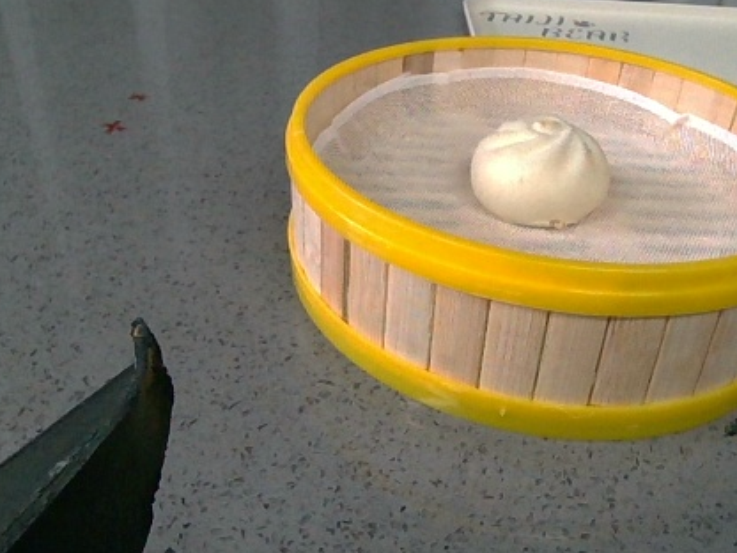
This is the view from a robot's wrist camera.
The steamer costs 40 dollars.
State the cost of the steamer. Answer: 40 dollars
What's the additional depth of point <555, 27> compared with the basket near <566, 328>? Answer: 421 millimetres
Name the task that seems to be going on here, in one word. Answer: Cooking
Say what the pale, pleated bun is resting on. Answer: White mesh cloth inside the steamer basket
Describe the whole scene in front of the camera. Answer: A round wooden-slatted steamer with yellow rims sits on a grey speckled surface, holding a single pleated white bun on a mesh liner. A white object with printed lettering is partly visible behind it, and two small red marks are on the surface to the left. A dark, pointed gripper finger reaches in from the lower left.
